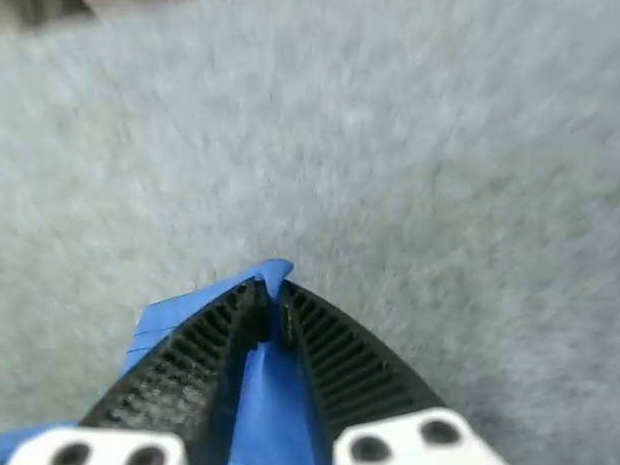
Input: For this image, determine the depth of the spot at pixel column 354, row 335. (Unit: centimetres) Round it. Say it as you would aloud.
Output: Eleven centimetres
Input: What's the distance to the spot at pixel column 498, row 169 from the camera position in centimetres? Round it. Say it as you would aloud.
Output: Twenty-four centimetres
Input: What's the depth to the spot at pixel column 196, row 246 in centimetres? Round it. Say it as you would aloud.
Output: Twenty-seven centimetres
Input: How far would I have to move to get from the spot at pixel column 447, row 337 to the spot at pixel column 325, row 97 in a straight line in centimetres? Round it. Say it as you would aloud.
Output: Fifteen centimetres
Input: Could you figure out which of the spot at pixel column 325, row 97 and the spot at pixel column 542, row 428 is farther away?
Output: The spot at pixel column 325, row 97
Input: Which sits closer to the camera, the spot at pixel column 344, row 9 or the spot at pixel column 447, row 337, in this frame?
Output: The spot at pixel column 447, row 337
